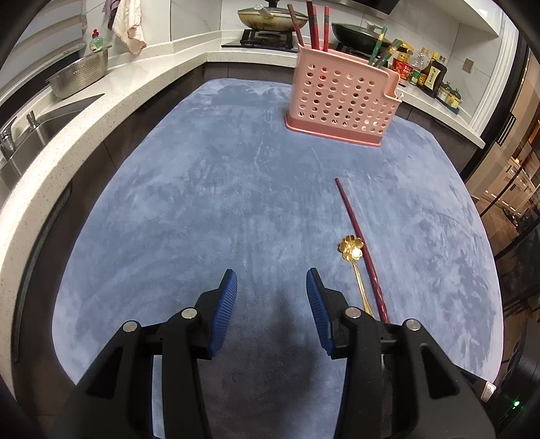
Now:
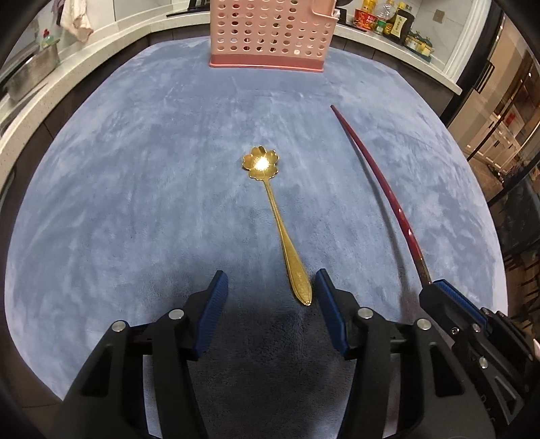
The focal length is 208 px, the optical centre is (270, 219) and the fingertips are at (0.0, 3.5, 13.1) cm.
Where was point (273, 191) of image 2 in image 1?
[358, 271]
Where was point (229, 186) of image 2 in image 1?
[330, 265]
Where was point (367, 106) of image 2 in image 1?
[414, 186]
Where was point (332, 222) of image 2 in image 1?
[392, 293]
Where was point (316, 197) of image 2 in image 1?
[384, 275]
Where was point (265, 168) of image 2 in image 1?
[358, 255]
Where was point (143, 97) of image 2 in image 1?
[230, 152]
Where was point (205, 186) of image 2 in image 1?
[313, 263]
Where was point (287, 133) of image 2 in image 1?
[364, 219]
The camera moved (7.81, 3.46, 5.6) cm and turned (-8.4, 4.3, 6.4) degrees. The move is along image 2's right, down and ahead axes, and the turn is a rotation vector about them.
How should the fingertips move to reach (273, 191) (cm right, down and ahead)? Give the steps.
Match in image 1: (358, 271)
Lens distortion: too large to triangulate
Depth by eye: about 15.3 cm
Right of the camera = (x - centre x) * depth / focal length = (273 - 270) * 15.3 / 208 = 0.2 cm
Down from the camera = (y - centre y) * depth / focal length = (191 - 219) * 15.3 / 208 = -2.1 cm
Offset = (right, down, depth) - fingertips = (0.2, -2.1, 15.3) - (0.0, 3.5, 13.1) = (0.2, -5.6, 2.2) cm
If I closed now, would that point be between the fingertips? no
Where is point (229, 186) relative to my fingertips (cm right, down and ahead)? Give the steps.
Match in image 1: (330, 265)
Lens distortion: small
With the camera's turn undone = (330, 265) rotated by (8.4, -4.3, -6.4) degrees = (315, 227)
Disparity in x = 315 - 229 = 86 px
Pixels from centre = 315 - 270 = 45 px
Depth = (focal length * move right - pixels from centre * move ahead) / disparity = (208 * 7.81 - 45 * 5.6) / 86 = (1624.48 - 252) / 86 = 1372.48 / 86 = 16.0 cm
Right of the camera = (x - centre x) * depth / focal length = (229 - 270) * 16.0 / 208 = -3.2 cm
Down from the camera = (y - centre y) * depth / focal length = (186 - 219) * 16.0 / 208 = -2.5 cm
Offset = (right, down, depth) - fingertips = (-3.2, -2.5, 16.0) - (0.0, 3.5, 13.1) = (-3.2, -6.0, 2.9) cm
If I closed now, would that point be between the fingertips? no
